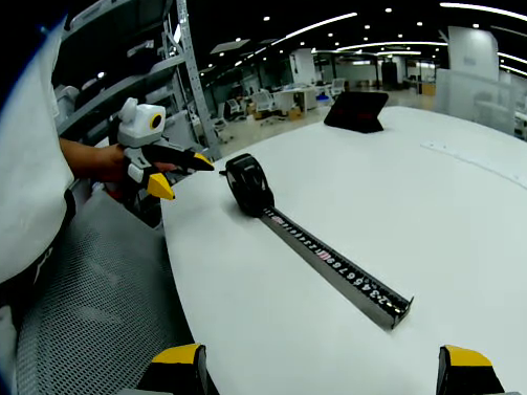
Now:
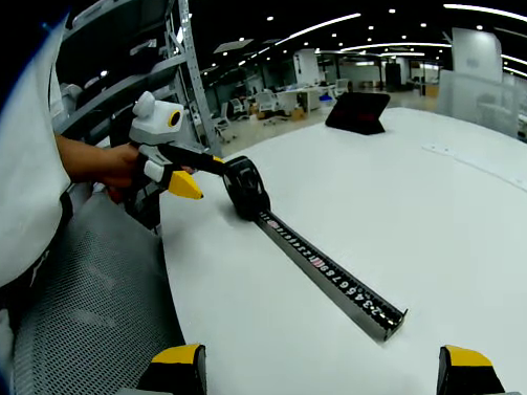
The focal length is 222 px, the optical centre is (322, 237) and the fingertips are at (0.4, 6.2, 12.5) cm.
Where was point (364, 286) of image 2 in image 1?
[370, 277]
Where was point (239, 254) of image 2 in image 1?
[243, 249]
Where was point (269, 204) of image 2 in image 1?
[273, 201]
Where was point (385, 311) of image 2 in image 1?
[392, 300]
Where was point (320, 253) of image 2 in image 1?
[325, 246]
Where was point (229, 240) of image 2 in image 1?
[233, 236]
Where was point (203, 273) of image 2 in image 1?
[206, 270]
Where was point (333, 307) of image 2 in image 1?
[340, 298]
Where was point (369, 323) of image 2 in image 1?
[376, 312]
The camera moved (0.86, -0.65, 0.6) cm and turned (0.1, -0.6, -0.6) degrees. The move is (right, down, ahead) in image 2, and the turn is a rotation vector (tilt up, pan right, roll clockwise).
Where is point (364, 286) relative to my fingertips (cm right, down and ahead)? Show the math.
Same point in image 1: (370, 277)
Lens distortion: small
With the camera's turn undone = (370, 277) rotated by (-0.1, 0.6, 0.6) degrees = (372, 278)
Parallax in x = 372 - 364 = 8 px, too small to triangulate
Depth: about 19.3 cm
Right of the camera: about 3.8 cm
Down from the camera: about 4.4 cm
Offset = (right, down, depth) - fingertips = (3.8, 4.4, 19.3) - (0.4, 6.2, 12.5) = (3.4, -1.8, 6.8) cm
Between the fingers? no
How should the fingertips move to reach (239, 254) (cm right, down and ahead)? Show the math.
Same point in image 1: (243, 249)
Lens distortion: small
With the camera's turn undone = (243, 249) rotated by (-0.1, 0.6, 0.6) degrees = (245, 249)
Parallax in x = 245 - 239 = 6 px, too small to triangulate
Depth: about 26.8 cm
Right of the camera: about -10.5 cm
Down from the camera: about 2.1 cm
Offset = (right, down, depth) - fingertips = (-10.5, 2.1, 26.8) - (0.4, 6.2, 12.5) = (-10.9, -4.1, 14.3) cm
Between the fingers? no
